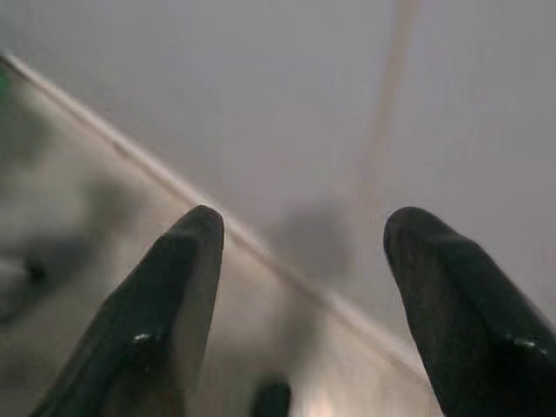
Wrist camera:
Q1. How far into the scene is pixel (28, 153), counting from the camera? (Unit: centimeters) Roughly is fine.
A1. 88cm or so.

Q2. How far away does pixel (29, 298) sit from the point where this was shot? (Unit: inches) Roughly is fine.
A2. Maybe 32in.

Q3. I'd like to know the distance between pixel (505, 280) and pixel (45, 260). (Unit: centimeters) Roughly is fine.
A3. Estimated: 97cm.

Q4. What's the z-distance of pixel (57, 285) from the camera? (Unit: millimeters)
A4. It's roughly 812mm from the lens.

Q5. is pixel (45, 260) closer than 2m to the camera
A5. yes

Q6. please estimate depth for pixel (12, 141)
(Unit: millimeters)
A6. Somewhere near 895mm.

